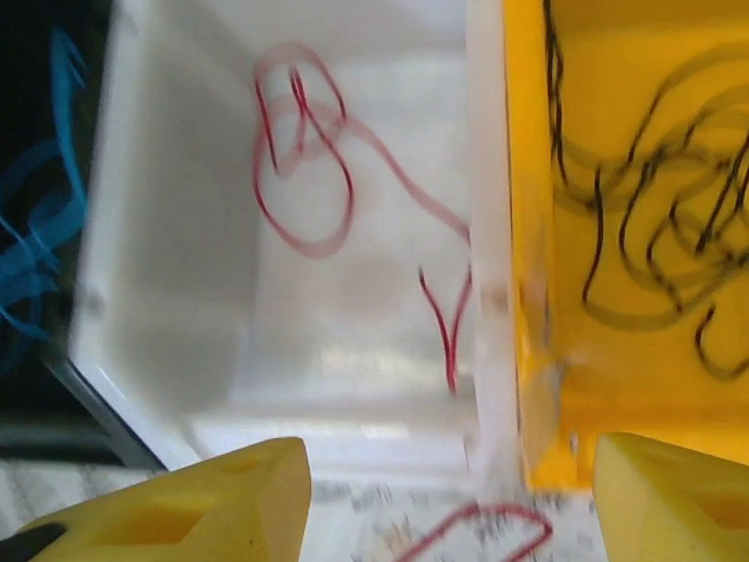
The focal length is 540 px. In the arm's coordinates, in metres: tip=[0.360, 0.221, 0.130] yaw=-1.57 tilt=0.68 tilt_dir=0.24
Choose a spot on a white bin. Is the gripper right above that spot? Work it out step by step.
White bin: pixel (167, 340)
Spot straight below the gripper: (487, 431)
Offset right in the image ~ -0.101 m
Offset up in the image ~ 0.027 m
Image right, in the arm's axes = (cos(yaw), sin(yaw)) = (cos(-1.57), sin(-1.57)) = (0.001, -1.000)
Image up, in the arm's axes = (-sin(yaw), cos(yaw)) = (1.000, 0.001)
Move = offset right * image right + offset up * image up = -0.101 * (0.001, -1.000) + 0.027 * (1.000, 0.001) = (0.027, 0.101) m
Goal = tip + move = (0.360, 0.221) + (0.027, 0.101) = (0.387, 0.322) m
Length of the move = sqrt(0.027**2 + 0.101**2) = 0.105 m
Lined up (within 0.02 m)? 0.105 >= 0.02, so no
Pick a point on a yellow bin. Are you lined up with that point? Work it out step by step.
Yellow bin: pixel (647, 408)
Spot straight below the gripper: (487, 431)
Offset right in the image ~ 0.050 m
Offset up in the image ~ 0.003 m
Image right, in the arm's axes = (cos(yaw), sin(yaw)) = (cos(-1.57), sin(-1.57)) = (0.001, -1.000)
Image up, in the arm's axes = (-sin(yaw), cos(yaw)) = (1.000, 0.001)
Move = offset right * image right + offset up * image up = 0.050 * (0.001, -1.000) + 0.003 * (1.000, 0.001) = (0.003, -0.050) m
Goal = tip + move = (0.360, 0.221) + (0.003, -0.050) = (0.363, 0.171) m
Length of the move = sqrt(0.003**2 + (-0.050)**2) = 0.050 m
Lined up (within 0.02 m)? 0.050 >= 0.02, so no
